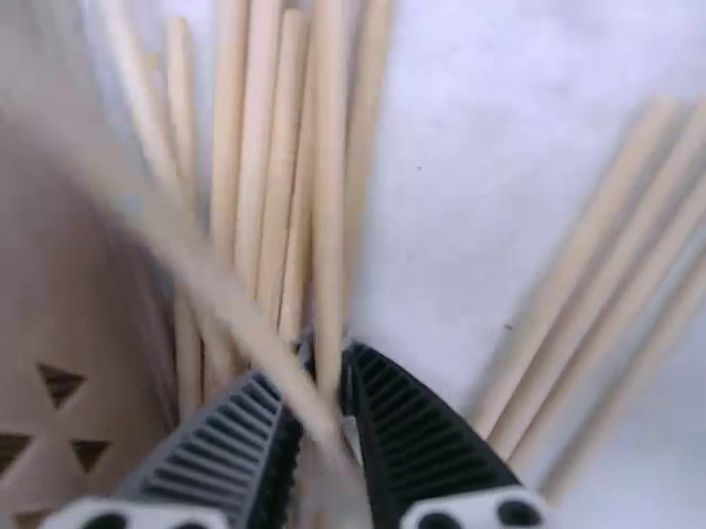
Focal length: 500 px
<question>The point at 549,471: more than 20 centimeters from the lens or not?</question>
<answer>Nope.</answer>
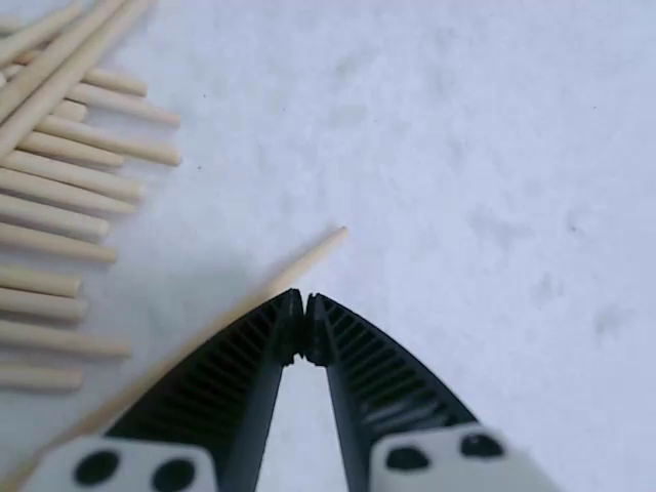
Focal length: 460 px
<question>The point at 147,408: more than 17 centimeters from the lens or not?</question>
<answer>Nope.</answer>
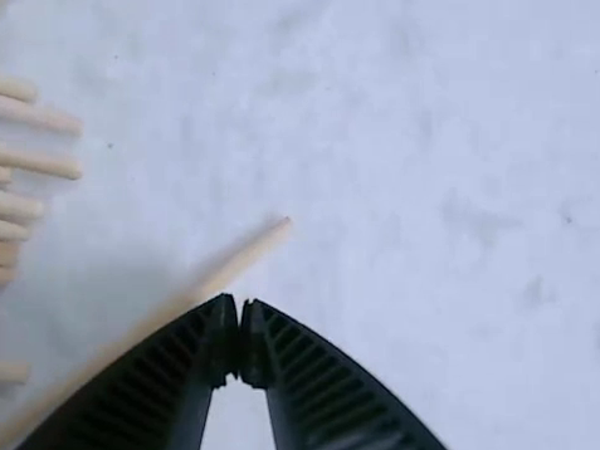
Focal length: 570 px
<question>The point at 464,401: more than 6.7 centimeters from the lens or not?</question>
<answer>Yep.</answer>
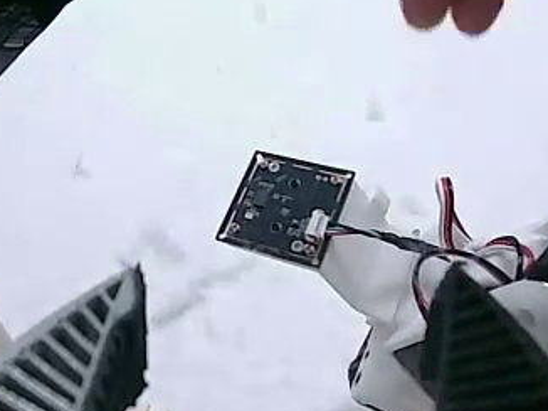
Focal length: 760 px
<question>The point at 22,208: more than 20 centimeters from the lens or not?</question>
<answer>Yep.</answer>
